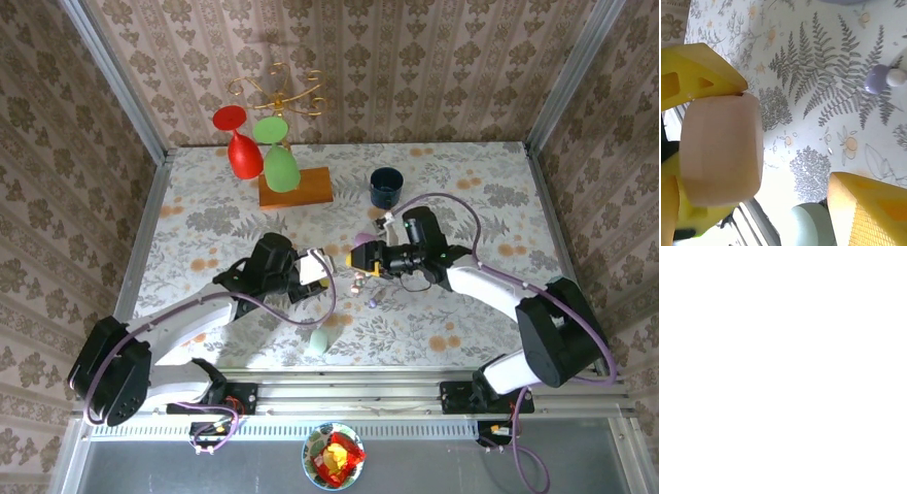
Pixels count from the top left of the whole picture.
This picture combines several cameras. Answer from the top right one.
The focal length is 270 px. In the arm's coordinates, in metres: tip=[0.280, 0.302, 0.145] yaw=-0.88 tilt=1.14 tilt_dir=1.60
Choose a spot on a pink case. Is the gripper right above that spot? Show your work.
Pink case: pixel (722, 149)
Spot straight below the gripper: (753, 186)
Offset right in the image ≈ -0.001 m
Offset up in the image ≈ 0.013 m
Image right, in the arm's axes = (cos(yaw), sin(yaw)) = (cos(-0.88), sin(-0.88)) = (0.637, -0.771)
Image up, in the arm's axes = (-sin(yaw), cos(yaw)) = (0.771, 0.637)
Move = offset right × image right + offset up × image up = -0.001 × (0.637, -0.771) + 0.013 × (0.771, 0.637) = (0.009, 0.009) m
Goal = tip + move = (0.280, 0.302) + (0.009, 0.009) = (0.289, 0.311) m
Distance to move = √(0.009² + 0.009²) = 0.013 m
Lined up (within 0.02 m)? 0.013 < 0.02, so yes
